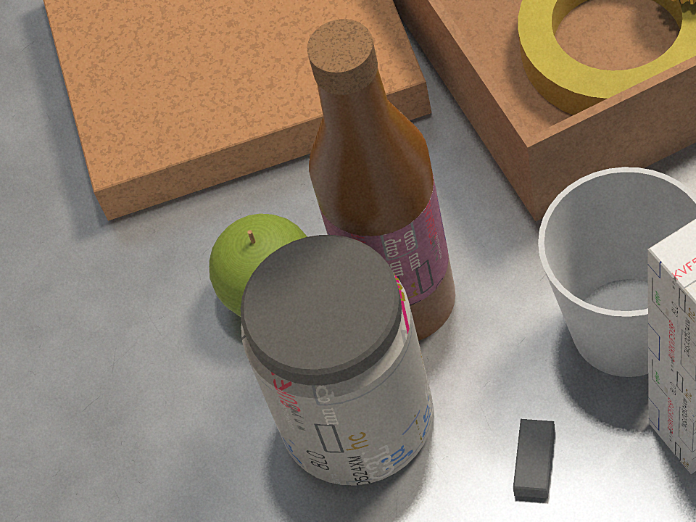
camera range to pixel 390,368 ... 84 cm
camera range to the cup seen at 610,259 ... 95 cm
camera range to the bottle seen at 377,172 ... 84 cm
